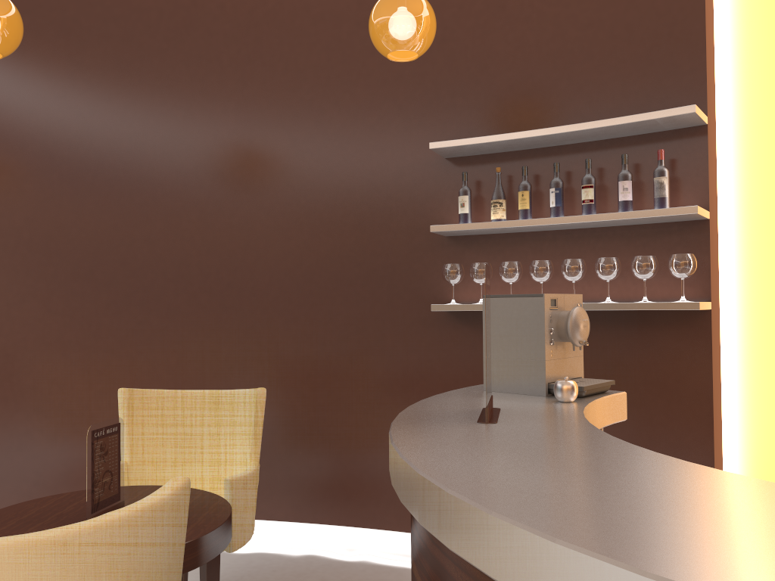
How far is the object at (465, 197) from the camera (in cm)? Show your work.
Endpoints: (464, 171), (464, 223)
True span ~ 27.9 cm
Apparent span = 223 - 171 = 52 px
Focal length ~ 670 px
Distance from the camera = focal length * true span / apparent span = 670 * 27.9 / 52 = 359.5 cm
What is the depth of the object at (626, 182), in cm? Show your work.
Endpoints: (625, 153), (626, 211)
True span ~ 27.9 cm
Apparent span = sqrt((626 - 625)**2 + (211 - 153)**2) = 58 px
Distance from the camera = focal length * true span / apparent span = 670 * 27.9 / 58 = 322.3 cm
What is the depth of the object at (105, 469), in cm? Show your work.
Endpoints: (103, 425), (103, 512)
True span ~ 30.0 cm
Apparent span = 512 - 425 = 87 px
Distance from the camera = focal length * true span / apparent span = 670 * 30.0 / 87 = 231.0 cm
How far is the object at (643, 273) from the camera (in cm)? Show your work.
Endpoints: (644, 255), (644, 302)
True span ~ 22.3 cm
Apparent span = 302 - 255 = 47 px
Distance from the camera = focal length * true span / apparent span = 670 * 22.3 / 47 = 317.9 cm
